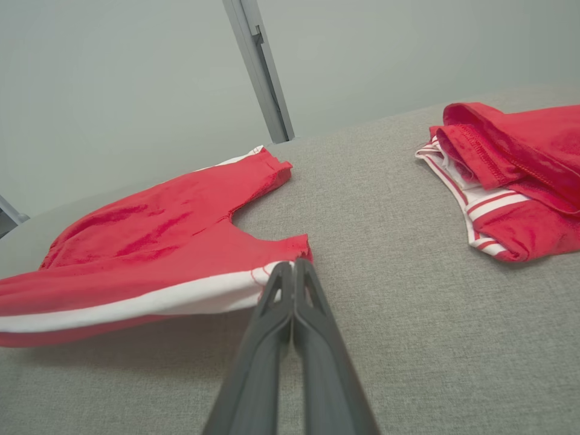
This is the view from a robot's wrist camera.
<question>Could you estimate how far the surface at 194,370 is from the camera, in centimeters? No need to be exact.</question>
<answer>21 cm</answer>
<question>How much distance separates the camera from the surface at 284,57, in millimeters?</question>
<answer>717 mm</answer>
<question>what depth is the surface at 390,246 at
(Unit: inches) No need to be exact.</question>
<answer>10 in</answer>
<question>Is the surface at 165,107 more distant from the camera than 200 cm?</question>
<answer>No</answer>
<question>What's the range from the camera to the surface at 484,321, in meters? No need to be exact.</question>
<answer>0.18 m</answer>
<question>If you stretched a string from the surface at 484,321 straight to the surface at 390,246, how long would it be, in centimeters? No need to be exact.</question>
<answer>8 cm</answer>
